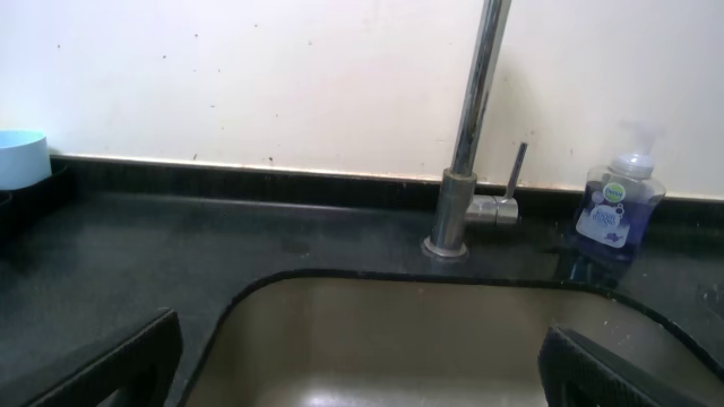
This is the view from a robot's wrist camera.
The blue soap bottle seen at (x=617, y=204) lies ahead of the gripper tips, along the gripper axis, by 31 cm.
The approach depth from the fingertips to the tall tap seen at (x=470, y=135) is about 29 cm.
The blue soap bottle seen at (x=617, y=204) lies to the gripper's right.
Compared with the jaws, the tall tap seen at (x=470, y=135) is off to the right.
